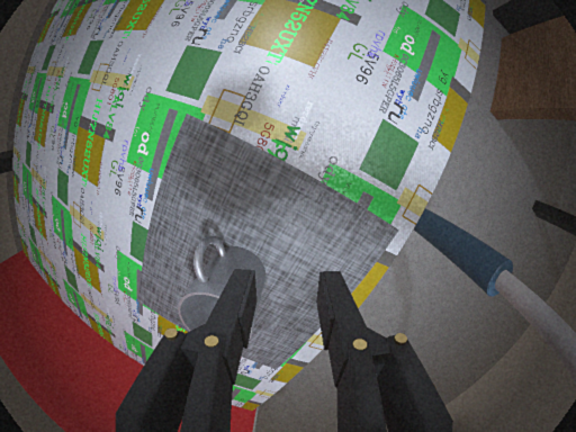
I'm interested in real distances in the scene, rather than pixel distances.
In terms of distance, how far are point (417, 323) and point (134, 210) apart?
1.85m

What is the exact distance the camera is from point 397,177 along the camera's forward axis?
0.815 ft

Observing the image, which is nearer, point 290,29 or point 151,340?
point 290,29

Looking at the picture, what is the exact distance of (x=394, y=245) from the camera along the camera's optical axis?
277 mm

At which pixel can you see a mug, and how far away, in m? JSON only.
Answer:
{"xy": [216, 280], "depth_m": 0.207}

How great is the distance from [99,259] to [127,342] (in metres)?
0.29

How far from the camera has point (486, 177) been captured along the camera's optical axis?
948mm

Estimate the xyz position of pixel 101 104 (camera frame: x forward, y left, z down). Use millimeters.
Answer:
(228, 320, -192)

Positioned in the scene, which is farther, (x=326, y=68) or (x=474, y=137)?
(x=474, y=137)

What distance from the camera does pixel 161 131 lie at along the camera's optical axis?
0.24 metres

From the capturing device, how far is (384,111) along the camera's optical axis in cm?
22.4

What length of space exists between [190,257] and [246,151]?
0.18 metres

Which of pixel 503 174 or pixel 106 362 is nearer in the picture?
pixel 106 362

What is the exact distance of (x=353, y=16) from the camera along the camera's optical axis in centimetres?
18.3

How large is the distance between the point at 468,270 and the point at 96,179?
0.78 metres

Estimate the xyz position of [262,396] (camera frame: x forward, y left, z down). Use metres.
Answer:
(0.431, 0.069, 0.494)

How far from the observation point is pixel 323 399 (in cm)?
172.6

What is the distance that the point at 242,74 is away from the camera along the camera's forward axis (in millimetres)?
219
